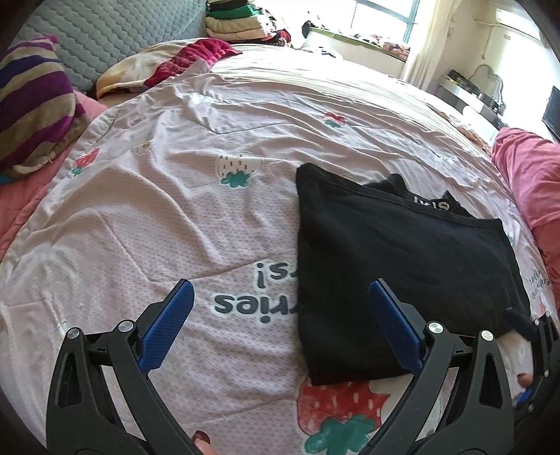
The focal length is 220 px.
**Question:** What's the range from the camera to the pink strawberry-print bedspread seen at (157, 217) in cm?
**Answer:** 20.2 centimeters

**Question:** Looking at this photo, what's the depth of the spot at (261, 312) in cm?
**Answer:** 15.9 centimeters

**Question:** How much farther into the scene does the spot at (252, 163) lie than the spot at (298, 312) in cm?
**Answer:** 10.5 centimeters

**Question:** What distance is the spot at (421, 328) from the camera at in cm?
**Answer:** 6.4 centimeters

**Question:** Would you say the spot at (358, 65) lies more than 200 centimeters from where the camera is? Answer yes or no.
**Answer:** no

